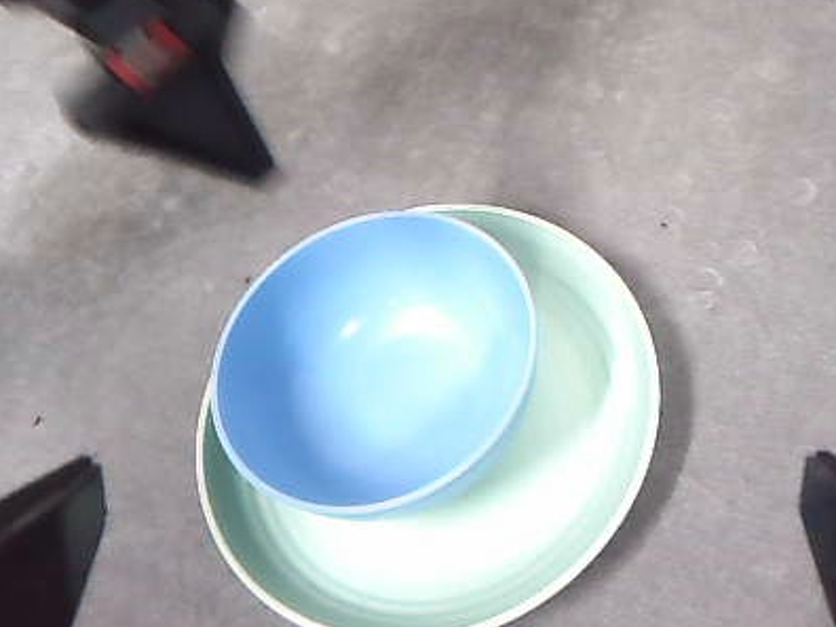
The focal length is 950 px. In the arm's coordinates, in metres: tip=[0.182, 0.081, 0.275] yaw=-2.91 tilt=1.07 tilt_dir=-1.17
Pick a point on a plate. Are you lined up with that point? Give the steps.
Plate: pixel (583, 429)
Going straight down, the gripper lands: below the picture
Error right in the picture: about -0.016 m
Error up in the picture: about 0.139 m
Picture right, in the arm's axes = (cos(yaw), sin(yaw)) = (cos(-2.91), sin(-2.91)) = (-0.973, -0.230)
Picture up, in the arm's axes = (-sin(yaw), cos(yaw)) = (0.230, -0.973)
Move = error right * picture right + error up * picture up = -0.016 * (-0.973, -0.230) + 0.139 * (0.230, -0.973) = (0.048, -0.132) m
New position = tip + move = (0.182, 0.081) + (0.048, -0.132) = (0.230, -0.051) m
Length of the move = sqrt(0.048^2 + (-0.132)^2) = 0.140 m
Lined up (within 0.02 m)? 0.140 >= 0.02, so no
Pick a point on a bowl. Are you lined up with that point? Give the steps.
Bowl: pixel (374, 362)
Going straight down, the gripper lands: below the picture
Error right in the picture: about -0.109 m
Error up in the picture: about 0.183 m
Picture right, in the arm's axes = (cos(yaw), sin(yaw)) = (cos(-2.91), sin(-2.91)) = (-0.973, -0.230)
Picture up, in the arm's axes = (-sin(yaw), cos(yaw)) = (0.230, -0.973)
Move = error right * picture right + error up * picture up = -0.109 * (-0.973, -0.230) + 0.183 * (0.230, -0.973) = (0.148, -0.153) m
New position = tip + move = (0.182, 0.081) + (0.148, -0.153) = (0.330, -0.072) m
Length of the move = sqrt(0.148^2 + (-0.153)^2) = 0.213 m
Lined up (within 0.02 m)? 0.213 >= 0.02, so no
